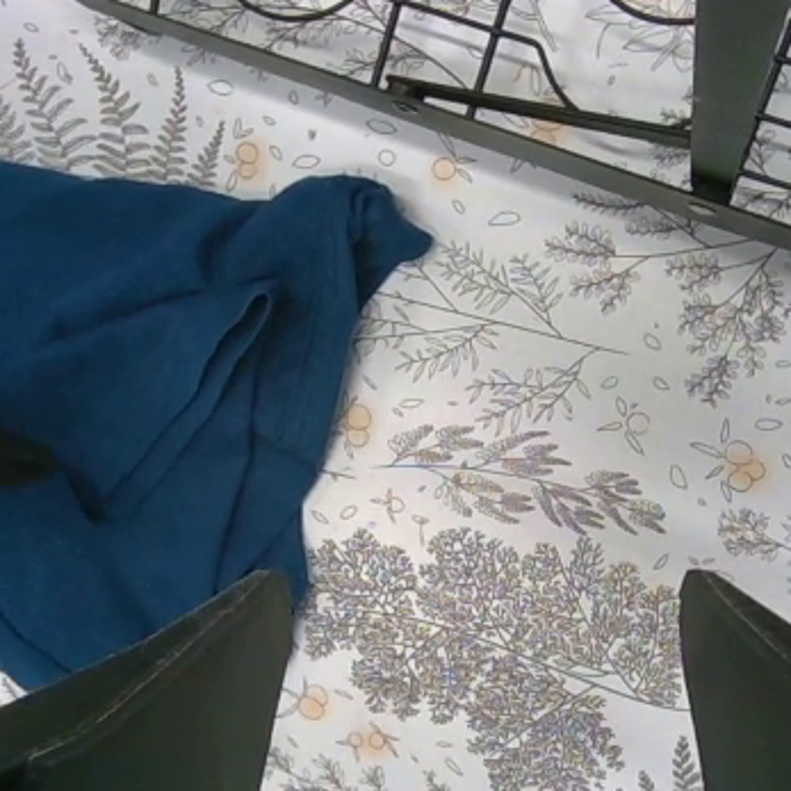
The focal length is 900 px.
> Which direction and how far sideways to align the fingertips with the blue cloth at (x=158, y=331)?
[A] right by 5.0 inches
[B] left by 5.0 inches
[B] left by 5.0 inches
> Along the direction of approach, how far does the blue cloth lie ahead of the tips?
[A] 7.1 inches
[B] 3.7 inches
[A] 7.1 inches
